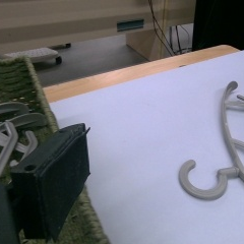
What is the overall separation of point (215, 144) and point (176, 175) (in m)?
0.091

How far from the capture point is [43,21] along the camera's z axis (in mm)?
1321

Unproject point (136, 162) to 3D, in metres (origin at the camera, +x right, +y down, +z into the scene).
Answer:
(0.022, 0.058, 0.318)

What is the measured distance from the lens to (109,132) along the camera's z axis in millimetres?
370

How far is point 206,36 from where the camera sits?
1.260 meters

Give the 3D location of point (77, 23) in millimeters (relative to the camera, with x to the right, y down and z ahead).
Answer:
(-268, -610, 1418)

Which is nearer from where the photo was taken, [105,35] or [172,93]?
[172,93]

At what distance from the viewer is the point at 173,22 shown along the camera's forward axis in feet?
5.555

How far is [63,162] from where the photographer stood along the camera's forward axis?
0.080 m

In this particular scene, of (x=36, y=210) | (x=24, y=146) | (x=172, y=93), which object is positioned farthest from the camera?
(x=172, y=93)

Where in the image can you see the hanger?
(230, 142)

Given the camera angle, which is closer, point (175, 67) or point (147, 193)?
point (147, 193)

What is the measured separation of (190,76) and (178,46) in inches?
63.69

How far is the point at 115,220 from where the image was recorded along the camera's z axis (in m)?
0.255

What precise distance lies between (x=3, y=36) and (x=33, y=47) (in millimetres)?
151

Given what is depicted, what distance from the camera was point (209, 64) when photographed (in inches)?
21.88

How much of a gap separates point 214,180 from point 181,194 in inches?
2.07

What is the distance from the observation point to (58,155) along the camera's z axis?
0.078 m
